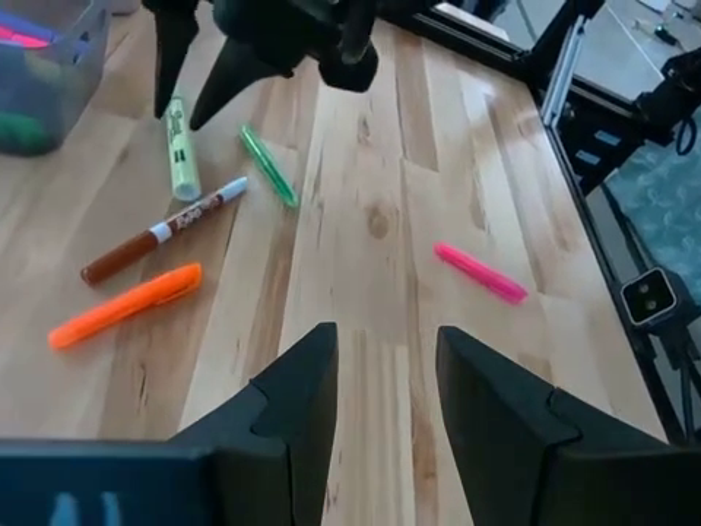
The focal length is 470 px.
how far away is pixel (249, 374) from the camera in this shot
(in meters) 0.268 m
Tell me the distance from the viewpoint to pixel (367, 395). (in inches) 11.4 in
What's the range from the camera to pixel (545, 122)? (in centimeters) 64.8 cm
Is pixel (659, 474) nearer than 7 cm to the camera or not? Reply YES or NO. YES
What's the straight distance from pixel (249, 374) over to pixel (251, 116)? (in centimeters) 24.0 cm
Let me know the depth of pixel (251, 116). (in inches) 16.2 in
